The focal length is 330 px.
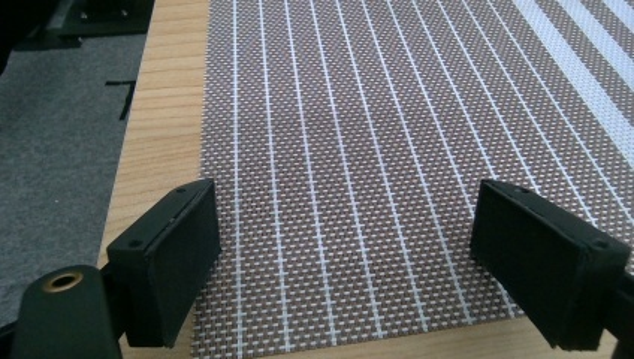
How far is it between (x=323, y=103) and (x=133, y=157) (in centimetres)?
7.4

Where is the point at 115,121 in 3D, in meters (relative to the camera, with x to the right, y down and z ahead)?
(-0.596, -0.171, 0.955)

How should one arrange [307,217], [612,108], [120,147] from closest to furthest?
[307,217] → [612,108] → [120,147]

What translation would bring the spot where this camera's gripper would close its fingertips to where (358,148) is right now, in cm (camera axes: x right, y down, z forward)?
(0.5, -1.9, 0.6)

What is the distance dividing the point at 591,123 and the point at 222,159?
14.2cm

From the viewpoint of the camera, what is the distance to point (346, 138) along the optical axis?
0.122m

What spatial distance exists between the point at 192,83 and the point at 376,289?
109 millimetres

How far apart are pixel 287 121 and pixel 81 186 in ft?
3.099

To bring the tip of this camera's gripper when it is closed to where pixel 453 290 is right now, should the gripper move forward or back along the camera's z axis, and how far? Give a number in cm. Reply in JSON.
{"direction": "back", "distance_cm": 1.9}

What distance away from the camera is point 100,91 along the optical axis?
1010mm

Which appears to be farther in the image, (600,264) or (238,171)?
(238,171)

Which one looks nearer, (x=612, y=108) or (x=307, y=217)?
(x=307, y=217)

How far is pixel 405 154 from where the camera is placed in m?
0.118

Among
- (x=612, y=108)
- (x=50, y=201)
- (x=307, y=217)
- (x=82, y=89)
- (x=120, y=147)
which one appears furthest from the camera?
(x=82, y=89)

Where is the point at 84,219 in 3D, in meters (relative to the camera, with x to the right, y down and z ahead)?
(-0.580, 0.098, 0.802)

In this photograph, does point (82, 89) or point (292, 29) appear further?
point (82, 89)

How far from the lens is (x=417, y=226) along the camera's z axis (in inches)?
4.12

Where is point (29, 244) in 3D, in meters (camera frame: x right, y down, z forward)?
(-0.687, 0.155, 0.768)

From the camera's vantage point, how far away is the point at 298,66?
0.140 m

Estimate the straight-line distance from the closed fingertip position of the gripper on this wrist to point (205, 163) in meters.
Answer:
0.051

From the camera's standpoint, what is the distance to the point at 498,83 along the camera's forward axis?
0.443ft

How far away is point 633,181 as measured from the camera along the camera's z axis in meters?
0.113

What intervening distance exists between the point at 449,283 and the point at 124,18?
142.7 cm

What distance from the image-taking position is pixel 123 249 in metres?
0.060

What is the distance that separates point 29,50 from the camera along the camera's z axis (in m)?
1.097

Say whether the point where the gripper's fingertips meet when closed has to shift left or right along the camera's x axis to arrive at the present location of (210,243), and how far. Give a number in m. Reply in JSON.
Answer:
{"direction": "left", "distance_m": 0.037}

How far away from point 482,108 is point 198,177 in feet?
0.368
